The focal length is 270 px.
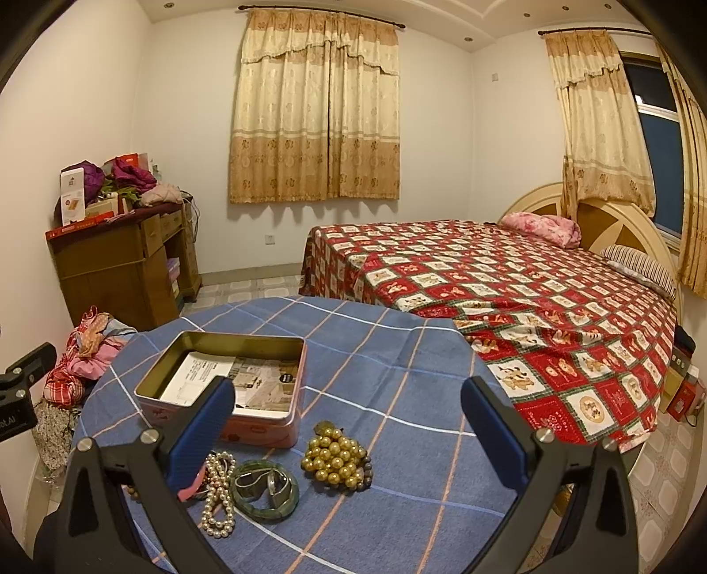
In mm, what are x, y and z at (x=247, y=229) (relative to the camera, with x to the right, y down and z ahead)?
(-840, -618, 2170)

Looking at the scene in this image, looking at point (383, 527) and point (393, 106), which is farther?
point (393, 106)

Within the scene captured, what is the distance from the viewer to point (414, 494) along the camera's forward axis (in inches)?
7.77

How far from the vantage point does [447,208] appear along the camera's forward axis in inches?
104.83

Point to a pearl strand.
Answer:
(217, 495)

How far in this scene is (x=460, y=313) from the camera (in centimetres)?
51.7

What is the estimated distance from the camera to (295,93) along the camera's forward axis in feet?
5.669

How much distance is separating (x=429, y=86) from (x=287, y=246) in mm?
2212

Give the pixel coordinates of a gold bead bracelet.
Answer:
(338, 455)

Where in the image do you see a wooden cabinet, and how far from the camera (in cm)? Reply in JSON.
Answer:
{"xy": [119, 265], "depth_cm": 90.2}

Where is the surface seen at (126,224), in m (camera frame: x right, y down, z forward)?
(-0.944, -0.329, 0.851)

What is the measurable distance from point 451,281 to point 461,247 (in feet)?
1.756

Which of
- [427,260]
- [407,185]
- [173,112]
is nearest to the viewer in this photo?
[427,260]

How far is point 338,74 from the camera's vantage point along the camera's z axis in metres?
1.732

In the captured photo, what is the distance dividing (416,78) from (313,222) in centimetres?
186.1

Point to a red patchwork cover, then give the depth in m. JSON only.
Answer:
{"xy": [508, 300], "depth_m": 0.564}

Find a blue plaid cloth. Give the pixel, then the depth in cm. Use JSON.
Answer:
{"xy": [398, 389], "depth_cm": 33.7}

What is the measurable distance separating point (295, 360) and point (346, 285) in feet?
2.000

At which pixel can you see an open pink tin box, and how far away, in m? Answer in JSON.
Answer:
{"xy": [261, 431], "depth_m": 0.238}

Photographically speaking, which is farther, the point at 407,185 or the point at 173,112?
the point at 407,185

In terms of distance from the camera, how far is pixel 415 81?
6.434 ft

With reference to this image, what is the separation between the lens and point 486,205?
2.460 meters

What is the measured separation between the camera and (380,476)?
0.728ft
